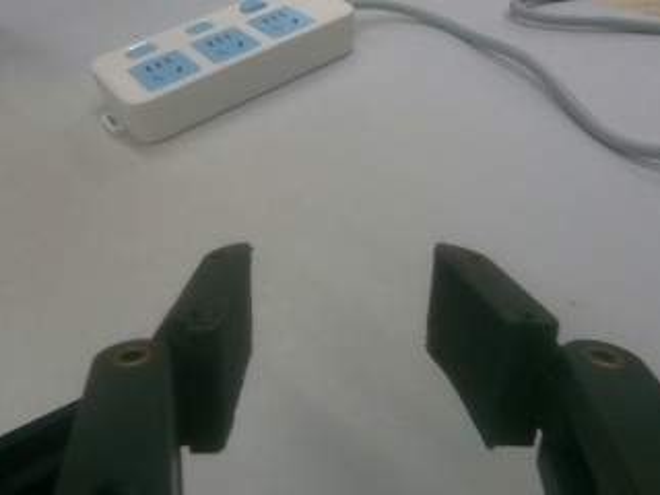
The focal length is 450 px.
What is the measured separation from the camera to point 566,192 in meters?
0.229

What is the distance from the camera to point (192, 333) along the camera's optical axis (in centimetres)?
6.9

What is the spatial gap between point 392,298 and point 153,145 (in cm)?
16.9

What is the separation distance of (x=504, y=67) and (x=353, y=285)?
0.202 m

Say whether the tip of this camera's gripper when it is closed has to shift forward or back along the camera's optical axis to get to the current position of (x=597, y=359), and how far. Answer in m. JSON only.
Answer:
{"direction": "back", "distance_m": 0.043}

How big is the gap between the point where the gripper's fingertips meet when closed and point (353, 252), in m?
0.095

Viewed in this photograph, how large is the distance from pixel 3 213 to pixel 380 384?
0.215 meters

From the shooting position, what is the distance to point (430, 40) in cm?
32.8

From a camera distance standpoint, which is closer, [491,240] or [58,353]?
[58,353]

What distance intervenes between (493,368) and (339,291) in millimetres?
120

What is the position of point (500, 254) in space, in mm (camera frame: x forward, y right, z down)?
(206, 76, 3)

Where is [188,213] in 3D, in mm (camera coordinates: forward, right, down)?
(226, -73, -17)

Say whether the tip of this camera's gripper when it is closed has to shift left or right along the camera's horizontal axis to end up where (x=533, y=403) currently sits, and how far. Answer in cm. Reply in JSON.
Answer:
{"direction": "right", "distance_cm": 3.1}

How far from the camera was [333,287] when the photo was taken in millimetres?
196

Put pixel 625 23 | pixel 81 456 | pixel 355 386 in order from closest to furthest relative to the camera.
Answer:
pixel 81 456 < pixel 355 386 < pixel 625 23

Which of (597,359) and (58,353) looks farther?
(58,353)

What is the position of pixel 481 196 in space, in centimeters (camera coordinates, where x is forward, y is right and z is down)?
(22.9, 7.5, -2.5)

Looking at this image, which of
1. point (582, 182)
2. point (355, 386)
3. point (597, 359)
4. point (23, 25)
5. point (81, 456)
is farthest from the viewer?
point (23, 25)

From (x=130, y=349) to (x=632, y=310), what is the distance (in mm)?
193

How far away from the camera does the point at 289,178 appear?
0.786 ft

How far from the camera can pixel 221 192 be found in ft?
0.769

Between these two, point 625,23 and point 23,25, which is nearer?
point 625,23

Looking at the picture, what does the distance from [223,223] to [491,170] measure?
0.466 ft

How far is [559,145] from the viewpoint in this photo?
0.252 m

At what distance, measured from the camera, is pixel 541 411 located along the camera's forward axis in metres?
0.073

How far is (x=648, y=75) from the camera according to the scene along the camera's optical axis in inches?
11.50

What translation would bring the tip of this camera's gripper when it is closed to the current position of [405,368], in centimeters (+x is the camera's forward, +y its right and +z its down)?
(5.9, 2.6, 3.9)
